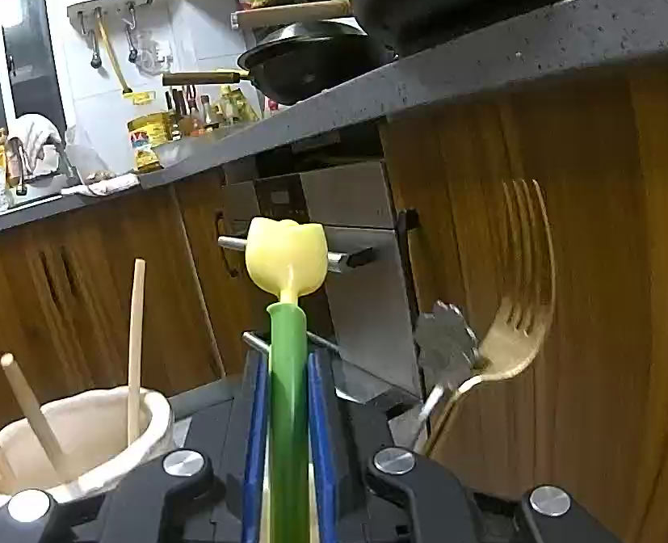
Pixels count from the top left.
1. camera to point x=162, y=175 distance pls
Looks like 133.8 centimeters.
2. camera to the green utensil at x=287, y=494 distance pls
Looks like 10.2 centimeters.
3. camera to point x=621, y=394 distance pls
Looks like 33.1 centimeters.
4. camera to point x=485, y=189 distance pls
Looks like 40.3 centimeters.
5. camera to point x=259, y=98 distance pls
Looks like 185.3 centimeters.
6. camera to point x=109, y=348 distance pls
Looks like 137.8 centimeters.
